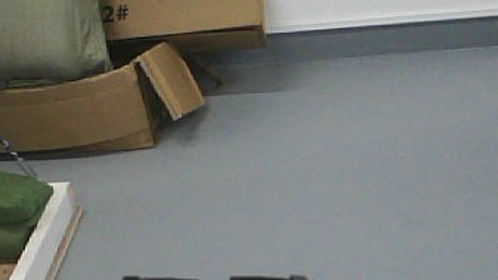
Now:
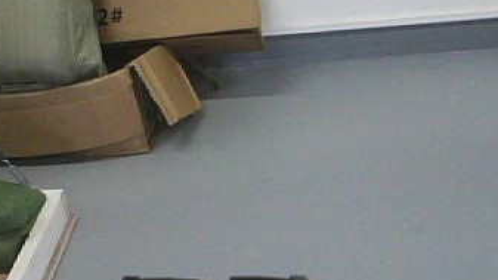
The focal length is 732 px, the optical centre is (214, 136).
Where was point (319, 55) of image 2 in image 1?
[322, 53]
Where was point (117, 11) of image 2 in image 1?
[123, 8]
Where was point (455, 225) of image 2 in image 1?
[454, 219]
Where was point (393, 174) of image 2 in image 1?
[394, 168]
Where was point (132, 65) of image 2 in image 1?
[137, 62]
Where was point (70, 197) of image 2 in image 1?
[76, 190]
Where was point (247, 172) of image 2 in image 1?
[250, 167]
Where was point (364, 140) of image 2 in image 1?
[365, 135]
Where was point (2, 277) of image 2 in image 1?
[10, 267]
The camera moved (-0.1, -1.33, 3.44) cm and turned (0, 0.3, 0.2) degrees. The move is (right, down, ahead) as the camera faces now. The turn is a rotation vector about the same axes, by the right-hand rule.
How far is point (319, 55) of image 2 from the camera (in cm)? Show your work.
Match in image 1: (322, 53)
Lens distortion: small
Corrected for the turn = (322, 53) rotated by (0, -0.3, -0.2) degrees = (318, 53)
Disparity in y = 53 − 55 = -2 px, too small to triangulate
Depth by eye ≈ 244.9 cm
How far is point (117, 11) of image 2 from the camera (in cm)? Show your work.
Match in image 1: (123, 8)
Lens distortion: small
Corrected for the turn = (123, 8) rotated by (0, -0.3, -0.2) degrees = (119, 8)
Disparity in y = 8 − 11 = -3 px, too small to triangulate
Depth by eye ≈ 214.4 cm
